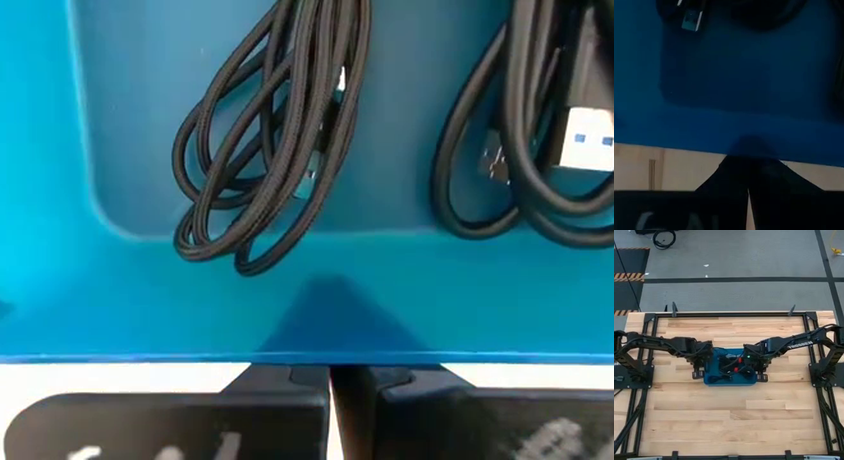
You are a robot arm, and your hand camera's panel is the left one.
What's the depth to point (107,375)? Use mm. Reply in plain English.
Point (107,375) is at a depth of 141 mm.

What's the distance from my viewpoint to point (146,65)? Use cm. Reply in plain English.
The distance from the camera to point (146,65) is 12.6 cm.

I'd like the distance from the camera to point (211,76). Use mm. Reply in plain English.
The range from the camera to point (211,76) is 126 mm.

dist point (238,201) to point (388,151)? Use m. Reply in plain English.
Measured point to point, point (238,201) and point (388,151) are 0.048 m apart.

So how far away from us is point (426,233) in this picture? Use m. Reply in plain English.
The depth of point (426,233) is 0.132 m.

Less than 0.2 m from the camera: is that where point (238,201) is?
Yep.

